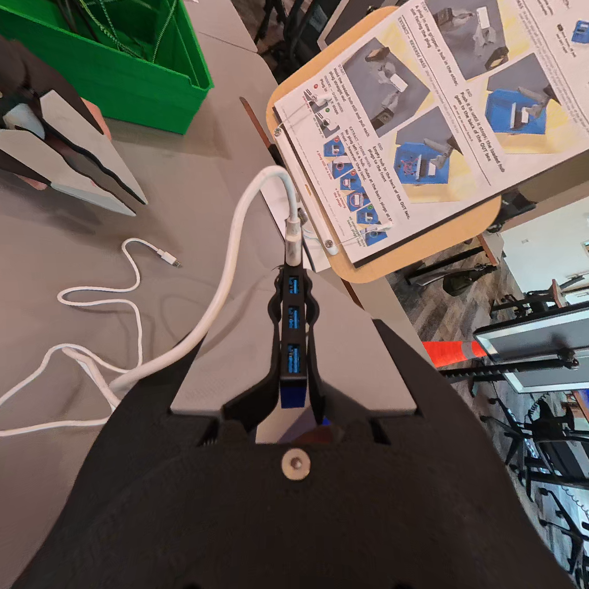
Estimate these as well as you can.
Of point (220, 169) and point (239, 84), the more remote from the camera is point (239, 84).
Seen from the camera, point (428, 120) lies at a depth of 33.3 cm.
The camera sees point (153, 27) at a depth of 42.2 cm.
The distance of point (61, 57) from point (153, 27) is about 25.5 cm.
The distance between the lens and point (353, 408) is 6.5 cm.
The camera depth at point (61, 57) is 26.5 cm.
From the viewpoint of this photo, point (474, 471) is 5.2 cm away.
A straight line from point (239, 84) to point (353, 408) would be 72.0 cm long.
